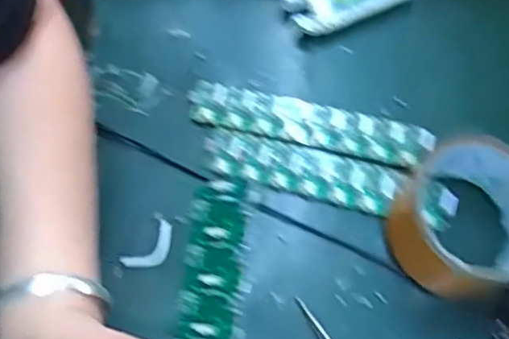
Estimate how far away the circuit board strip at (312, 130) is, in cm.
42.3
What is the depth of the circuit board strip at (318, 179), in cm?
41.0
